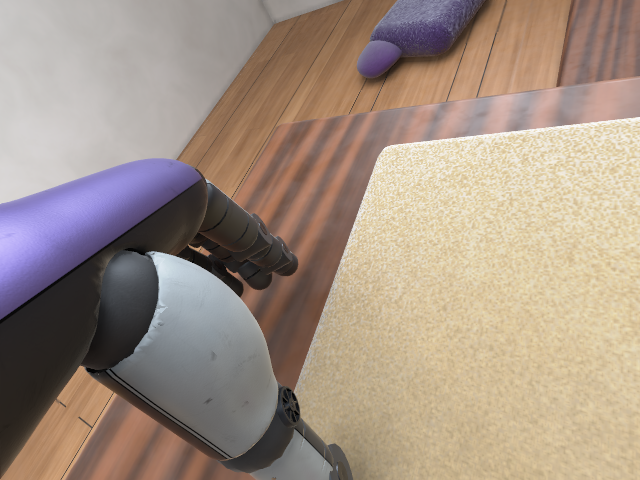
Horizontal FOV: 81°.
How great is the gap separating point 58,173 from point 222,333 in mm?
2469

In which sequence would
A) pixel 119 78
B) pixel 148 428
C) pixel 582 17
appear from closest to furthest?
pixel 148 428, pixel 582 17, pixel 119 78

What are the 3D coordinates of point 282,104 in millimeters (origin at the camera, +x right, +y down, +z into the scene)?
(-242, -873, 2423)

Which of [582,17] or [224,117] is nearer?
[582,17]

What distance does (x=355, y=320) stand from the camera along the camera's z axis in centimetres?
29.6

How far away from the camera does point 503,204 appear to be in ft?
0.966

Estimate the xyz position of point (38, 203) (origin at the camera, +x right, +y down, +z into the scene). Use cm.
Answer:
(-8.2, -1.1, 11.0)

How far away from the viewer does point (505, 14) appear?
1883 millimetres

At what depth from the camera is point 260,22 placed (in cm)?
323.2

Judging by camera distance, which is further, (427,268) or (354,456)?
(427,268)

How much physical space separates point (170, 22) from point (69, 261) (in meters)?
3.037

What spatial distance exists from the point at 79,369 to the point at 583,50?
8.212 ft

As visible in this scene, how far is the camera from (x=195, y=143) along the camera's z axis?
2691 mm

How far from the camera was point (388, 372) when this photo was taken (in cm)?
26.1

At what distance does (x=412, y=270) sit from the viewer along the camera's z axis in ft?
0.978

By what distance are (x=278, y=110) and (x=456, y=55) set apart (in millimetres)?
1086

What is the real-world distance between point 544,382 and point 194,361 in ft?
0.653

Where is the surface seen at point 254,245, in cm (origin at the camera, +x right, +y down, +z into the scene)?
(-4.8, 0.4, 27.4)

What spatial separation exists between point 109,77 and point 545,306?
2689mm

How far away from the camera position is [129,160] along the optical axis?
2417 millimetres

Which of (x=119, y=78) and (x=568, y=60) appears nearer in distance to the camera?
(x=568, y=60)

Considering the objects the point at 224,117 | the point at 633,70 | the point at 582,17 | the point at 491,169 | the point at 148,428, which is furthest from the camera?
the point at 224,117

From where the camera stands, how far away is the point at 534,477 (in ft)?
0.642
